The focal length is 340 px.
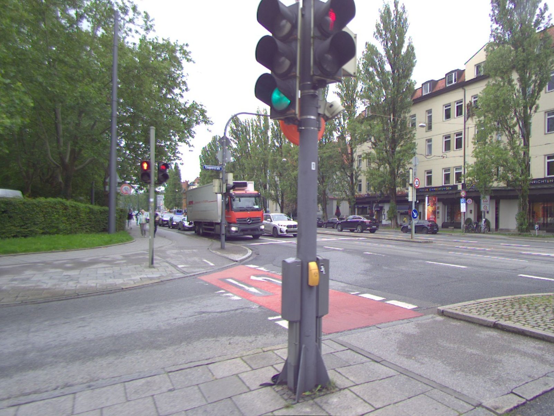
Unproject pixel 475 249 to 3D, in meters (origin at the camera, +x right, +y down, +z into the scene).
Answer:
(8.46, 1.68, 13.93)

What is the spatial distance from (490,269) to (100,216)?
2074 centimetres

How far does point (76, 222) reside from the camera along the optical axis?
1920cm

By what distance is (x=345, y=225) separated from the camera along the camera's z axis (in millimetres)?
32659

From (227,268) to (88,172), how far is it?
133 ft

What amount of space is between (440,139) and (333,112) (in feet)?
158

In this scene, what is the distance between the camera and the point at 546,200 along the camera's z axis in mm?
34692

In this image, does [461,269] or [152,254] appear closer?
[461,269]

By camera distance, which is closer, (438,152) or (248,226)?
(248,226)

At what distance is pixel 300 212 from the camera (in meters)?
2.79

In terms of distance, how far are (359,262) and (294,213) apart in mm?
8326

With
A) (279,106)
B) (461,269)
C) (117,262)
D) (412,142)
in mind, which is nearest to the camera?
(279,106)

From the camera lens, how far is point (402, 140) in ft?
151

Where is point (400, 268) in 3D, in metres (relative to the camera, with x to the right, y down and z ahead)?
(3.50, 1.64, 9.41)

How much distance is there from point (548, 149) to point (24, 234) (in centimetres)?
4325

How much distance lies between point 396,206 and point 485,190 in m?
19.1

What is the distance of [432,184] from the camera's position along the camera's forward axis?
147 feet

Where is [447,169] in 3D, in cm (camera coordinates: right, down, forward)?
(2277, -496, 4407)

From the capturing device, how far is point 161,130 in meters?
23.3

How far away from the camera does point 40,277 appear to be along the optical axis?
794cm

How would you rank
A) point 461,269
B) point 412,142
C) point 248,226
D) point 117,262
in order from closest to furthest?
1. point 461,269
2. point 117,262
3. point 248,226
4. point 412,142

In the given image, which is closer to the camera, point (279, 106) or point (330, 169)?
point (279, 106)

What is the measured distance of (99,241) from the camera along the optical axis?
14.6 m
